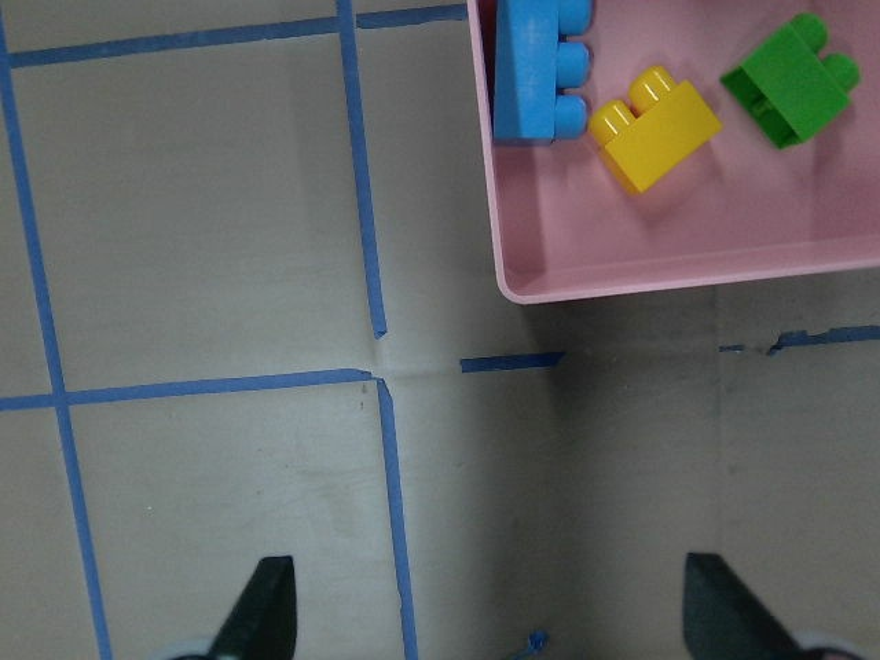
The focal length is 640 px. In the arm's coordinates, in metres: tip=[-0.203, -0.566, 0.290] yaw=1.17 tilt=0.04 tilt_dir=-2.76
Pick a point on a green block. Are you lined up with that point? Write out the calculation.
Green block: pixel (792, 92)
Going straight down, the gripper lands at: (475, 376)
Error right in the image ≈ 0.194 m
Error up in the image ≈ 0.178 m
Image right, in the arm's axes = (cos(yaw), sin(yaw)) = (cos(1.17), sin(1.17)) = (0.390, 0.921)
Image up, in the arm's axes = (-sin(yaw), cos(yaw)) = (-0.921, 0.390)
Move = error right × image right + error up × image up = 0.194 × (0.390, 0.921) + 0.178 × (-0.921, 0.390) = (-0.088, 0.248) m
Target = tip + move = (-0.203, -0.566) + (-0.088, 0.248) = (-0.291, -0.318) m
Distance to move = √((-0.088)² + 0.248²) = 0.263 m
Lined up (within 0.02 m)? 0.263 ≥ 0.02, so no
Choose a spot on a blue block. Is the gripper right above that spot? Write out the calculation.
Blue block: pixel (536, 65)
Going straight down, the gripper lands at: (475, 376)
Error right in the image ≈ 0.041 m
Error up in the image ≈ 0.199 m
Image right, in the arm's axes = (cos(yaw), sin(yaw)) = (cos(1.17), sin(1.17)) = (0.390, 0.921)
Image up, in the arm's axes = (-sin(yaw), cos(yaw)) = (-0.921, 0.390)
Move = error right × image right + error up × image up = 0.041 × (0.390, 0.921) + 0.199 × (-0.921, 0.390) = (-0.167, 0.115) m
Target = tip + move = (-0.203, -0.566) + (-0.167, 0.115) = (-0.370, -0.451) m
Distance to move = √((-0.167)² + 0.115²) = 0.203 m
Lined up (within 0.02 m)? 0.203 ≥ 0.02, so no
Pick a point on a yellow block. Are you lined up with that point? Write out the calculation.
Yellow block: pixel (646, 138)
Going straight down, the gripper lands at: (475, 376)
Error right in the image ≈ 0.107 m
Error up in the image ≈ 0.154 m
Image right, in the arm's axes = (cos(yaw), sin(yaw)) = (cos(1.17), sin(1.17)) = (0.390, 0.921)
Image up, in the arm's axes = (-sin(yaw), cos(yaw)) = (-0.921, 0.390)
Move = error right × image right + error up × image up = 0.107 × (0.390, 0.921) + 0.154 × (-0.921, 0.390) = (-0.100, 0.159) m
Target = tip + move = (-0.203, -0.566) + (-0.100, 0.159) = (-0.303, -0.407) m
Distance to move = √((-0.100)² + 0.159²) = 0.188 m
Lined up (within 0.02 m)? 0.188 ≥ 0.02, so no
